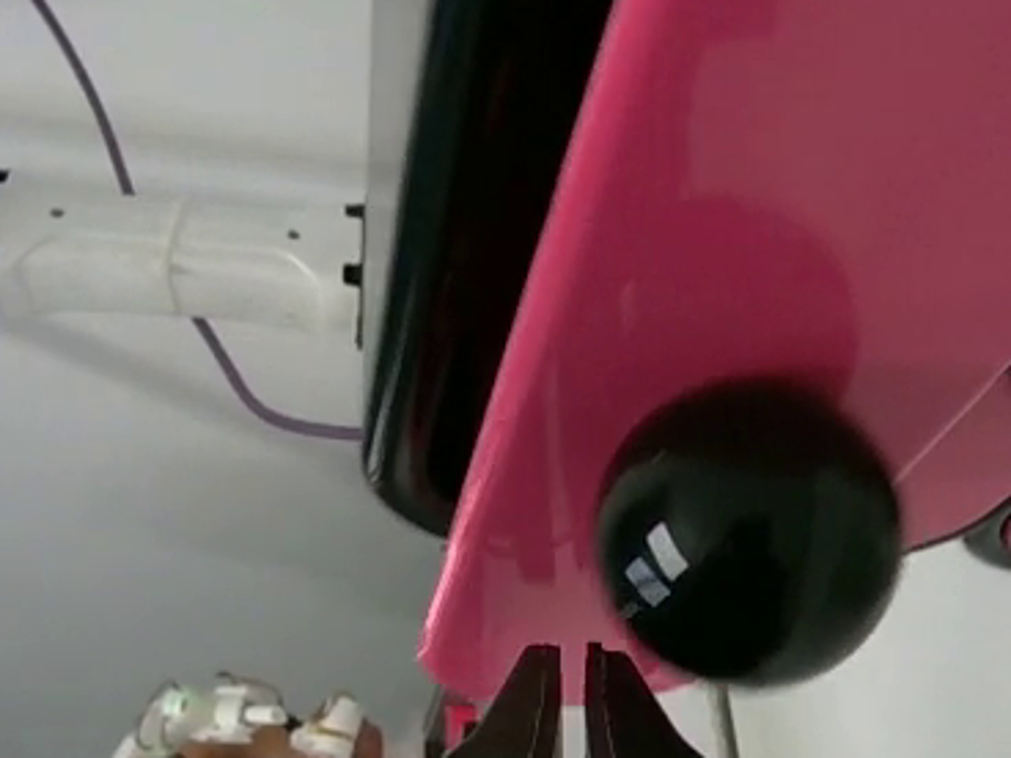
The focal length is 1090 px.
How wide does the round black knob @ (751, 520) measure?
1.2 inches
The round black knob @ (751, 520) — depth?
About 3.9 inches from the camera.
